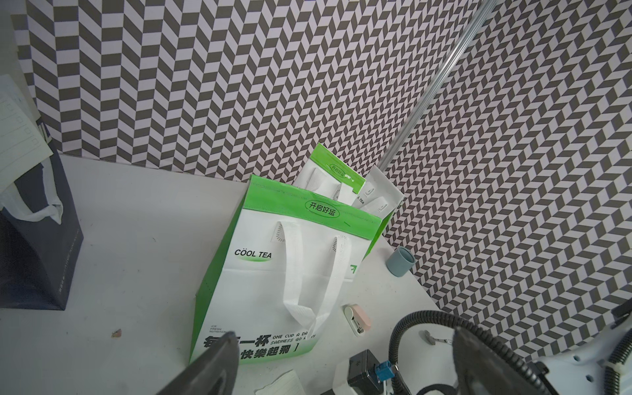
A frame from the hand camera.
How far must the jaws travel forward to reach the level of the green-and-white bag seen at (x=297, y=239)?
17 centimetres
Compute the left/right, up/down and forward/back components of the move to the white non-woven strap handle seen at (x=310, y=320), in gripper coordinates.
3 centimetres left; 17 centimetres down; 15 centimetres forward
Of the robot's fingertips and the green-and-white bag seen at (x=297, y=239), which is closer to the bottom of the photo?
The robot's fingertips
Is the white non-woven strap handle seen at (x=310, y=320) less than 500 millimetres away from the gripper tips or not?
Yes
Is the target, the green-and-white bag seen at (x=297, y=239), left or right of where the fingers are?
Left
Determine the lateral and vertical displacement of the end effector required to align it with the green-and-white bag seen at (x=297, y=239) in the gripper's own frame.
5 centimetres left; 6 centimetres down
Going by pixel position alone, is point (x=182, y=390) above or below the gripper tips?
Below
